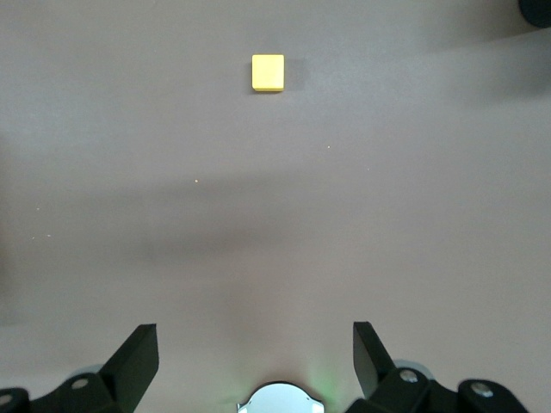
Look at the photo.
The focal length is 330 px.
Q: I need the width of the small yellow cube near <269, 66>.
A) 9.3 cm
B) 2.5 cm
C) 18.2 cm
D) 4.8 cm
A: D
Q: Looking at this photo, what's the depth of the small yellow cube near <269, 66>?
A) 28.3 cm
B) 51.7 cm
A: B
